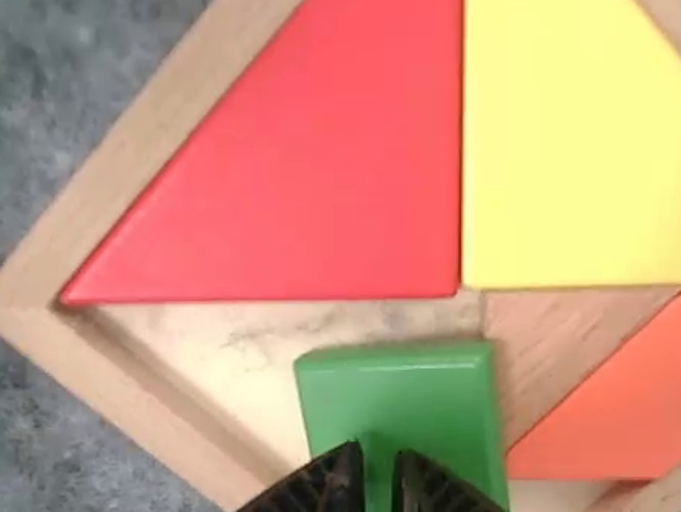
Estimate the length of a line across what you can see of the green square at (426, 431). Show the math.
Actual span ≈ 3.6 cm
Opposite edges: (308, 447), (501, 422)
Apparent span = √((501 − 308)² + (447 − 422)²) = 195 px
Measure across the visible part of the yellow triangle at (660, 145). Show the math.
Actual span ≈ 4.0 cm
Opposite edges: (660, 31), (660, 283)
Apparent span = 283 − 31 = 252 px
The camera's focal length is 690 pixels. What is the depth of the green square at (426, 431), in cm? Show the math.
Distance from the camera = focal length × actual span ÷ apparent span = 690 × 3.6 ÷ 195 = 12.7 cm
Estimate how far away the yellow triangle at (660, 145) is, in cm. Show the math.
Distance from the camera = focal length × actual span ÷ apparent span = 690 × 4.0 ÷ 252 = 11.0 cm
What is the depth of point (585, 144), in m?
0.114
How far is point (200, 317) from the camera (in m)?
0.129
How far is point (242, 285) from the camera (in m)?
0.120
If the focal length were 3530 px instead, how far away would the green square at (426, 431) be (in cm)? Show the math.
Distance from the camera = focal length × actual span ÷ apparent span = 3530 × 3.6 ÷ 195 = 65.2 cm
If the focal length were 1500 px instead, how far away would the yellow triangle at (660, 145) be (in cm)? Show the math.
Distance from the camera = focal length × actual span ÷ apparent span = 1500 × 4.0 ÷ 252 = 23.8 cm
